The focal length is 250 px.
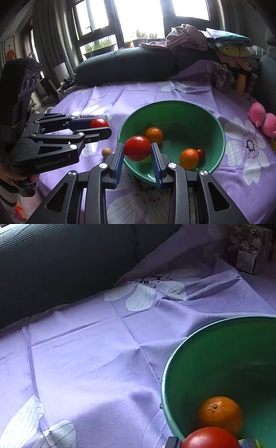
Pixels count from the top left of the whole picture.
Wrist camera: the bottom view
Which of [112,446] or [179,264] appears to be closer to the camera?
[112,446]

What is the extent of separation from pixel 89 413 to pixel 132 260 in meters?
0.43

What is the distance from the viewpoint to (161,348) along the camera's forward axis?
0.34 m

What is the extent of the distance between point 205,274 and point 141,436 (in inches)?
16.72

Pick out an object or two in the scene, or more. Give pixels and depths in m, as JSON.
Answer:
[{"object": "green bowl", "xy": [172, 377], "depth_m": 0.220}, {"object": "purple flowered cloth", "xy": [81, 367], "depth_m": 0.354}]

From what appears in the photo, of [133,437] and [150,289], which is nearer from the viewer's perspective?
[133,437]

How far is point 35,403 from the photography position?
0.945 ft

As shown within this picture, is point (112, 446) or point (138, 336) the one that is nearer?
point (112, 446)

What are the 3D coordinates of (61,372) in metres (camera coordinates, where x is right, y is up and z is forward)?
(-0.113, -0.047, 0.353)

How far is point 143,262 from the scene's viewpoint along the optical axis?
0.59 metres

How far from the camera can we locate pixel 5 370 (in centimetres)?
38.5

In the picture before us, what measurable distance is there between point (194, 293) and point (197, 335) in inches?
9.04

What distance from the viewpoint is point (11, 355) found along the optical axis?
0.41m

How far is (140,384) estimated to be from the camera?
0.31m

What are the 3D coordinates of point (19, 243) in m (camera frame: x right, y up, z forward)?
(-0.282, 0.214, 0.507)

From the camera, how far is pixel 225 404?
217 mm

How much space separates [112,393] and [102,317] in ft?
0.68

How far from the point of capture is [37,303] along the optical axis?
0.54 metres
